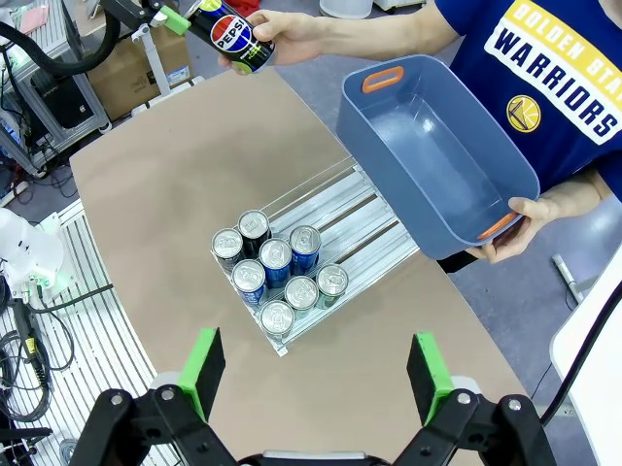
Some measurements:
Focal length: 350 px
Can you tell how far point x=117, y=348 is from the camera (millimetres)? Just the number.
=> 723
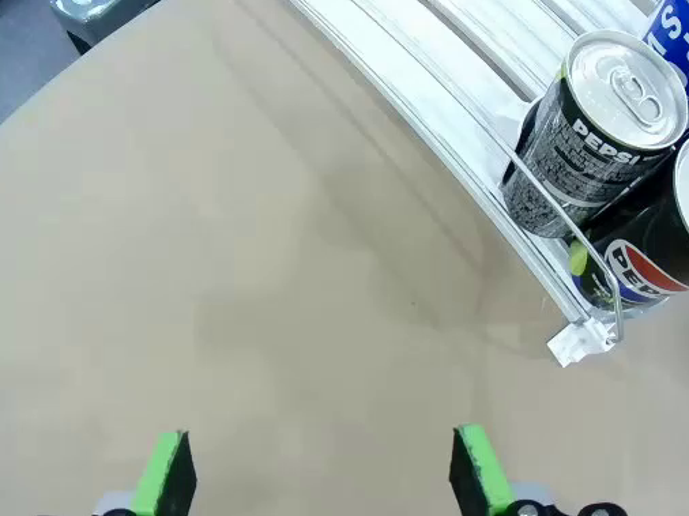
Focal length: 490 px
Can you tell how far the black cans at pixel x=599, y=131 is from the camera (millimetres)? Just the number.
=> 149
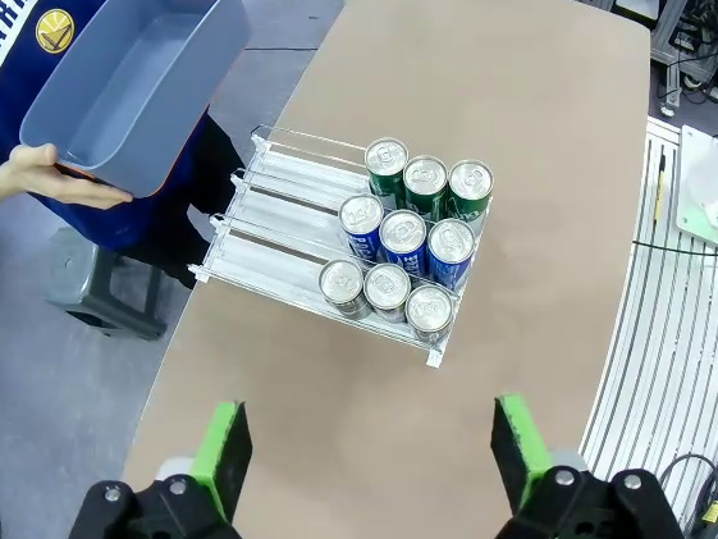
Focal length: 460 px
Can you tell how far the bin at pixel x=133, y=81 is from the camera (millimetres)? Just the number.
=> 506
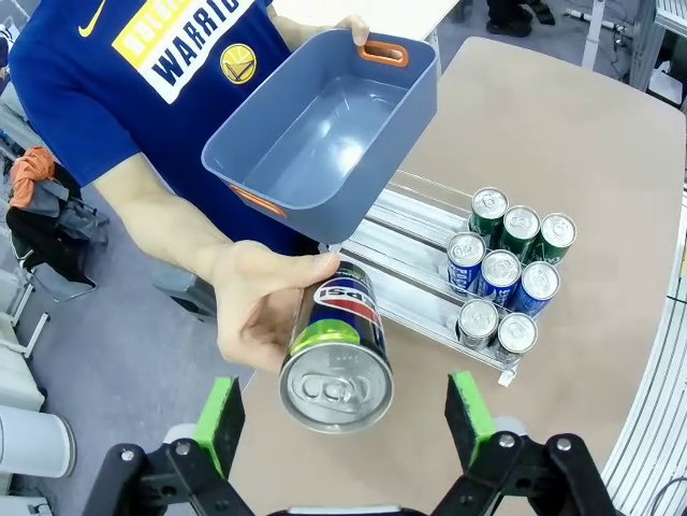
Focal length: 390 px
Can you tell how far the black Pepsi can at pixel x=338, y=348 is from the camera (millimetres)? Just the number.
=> 171
